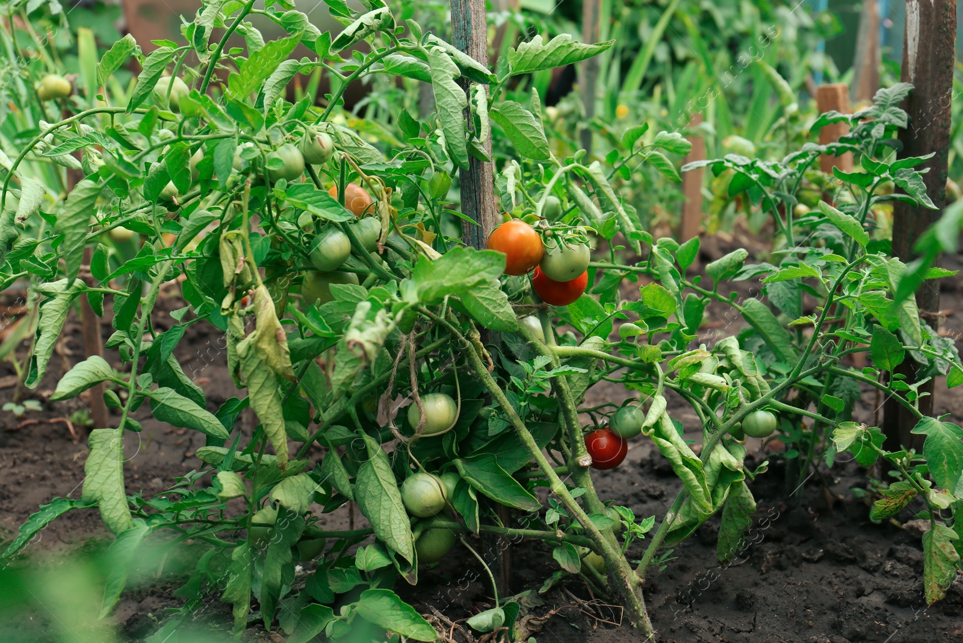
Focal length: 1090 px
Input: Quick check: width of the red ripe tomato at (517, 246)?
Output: 5.2 centimeters
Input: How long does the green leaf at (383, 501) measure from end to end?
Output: 12.6 centimeters
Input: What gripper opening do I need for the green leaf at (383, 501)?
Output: 4.2 centimeters
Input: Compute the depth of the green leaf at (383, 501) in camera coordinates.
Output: 103.5 centimeters
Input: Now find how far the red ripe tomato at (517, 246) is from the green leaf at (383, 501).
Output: 27.3 centimeters
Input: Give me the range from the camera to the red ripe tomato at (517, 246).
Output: 105.1 centimeters
